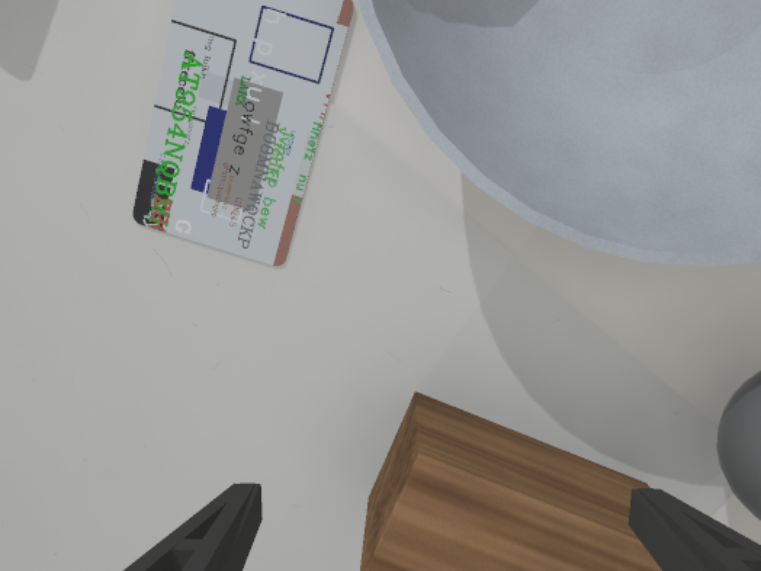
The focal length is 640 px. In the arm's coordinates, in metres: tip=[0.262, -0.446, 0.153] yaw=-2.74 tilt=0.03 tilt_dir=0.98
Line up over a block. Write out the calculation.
Block: at (517, 547)
Spot straight below the gripper: (423, 345)
Gap right in the picture ≈ 0.025 m
Gap up in the picture ≈ -0.043 m
Picture right, in the arm's axes = (cos(yaw), sin(yaw)) = (cos(-2.74), sin(-2.74)) = (-0.920, -0.391)
Picture up, in the arm's axes = (-sin(yaw), cos(yaw)) = (0.391, -0.920)
Move = gap right · picture right + gap up · picture up = 0.025 · (-0.920, -0.391) + (-0.043) · (0.391, -0.920) = (-0.040, 0.030) m
Goal = tip + move = (0.262, -0.446) + (-0.040, 0.030) = (0.222, -0.416) m
Length of the move = √((-0.040)² + 0.030²) = 0.050 m
Lined up to begin with (within 0.02 m)? 0.050 ≥ 0.02, so no
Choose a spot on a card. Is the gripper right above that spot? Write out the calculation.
Card: at (240, 106)
Spot straight below the gripper: (423, 345)
Gap right in the picture ≈ -0.059 m
Gap up in the picture ≈ 0.078 m
Picture right, in the arm's axes = (cos(yaw), sin(yaw)) = (cos(-2.74), sin(-2.74)) = (-0.920, -0.391)
Picture up, in the arm's axes = (-sin(yaw), cos(yaw)) = (0.391, -0.920)
Move = gap right · picture right + gap up · picture up = -0.059 · (-0.920, -0.391) + 0.078 · (0.391, -0.920) = (0.085, -0.049) m
Goal = tip + move = (0.262, -0.446) + (0.085, -0.049) = (0.347, -0.495) m
Length of the move = √(0.085² + (-0.049)²) = 0.098 m
Lined up (within 0.02 m)? 0.098 ≥ 0.02, so no
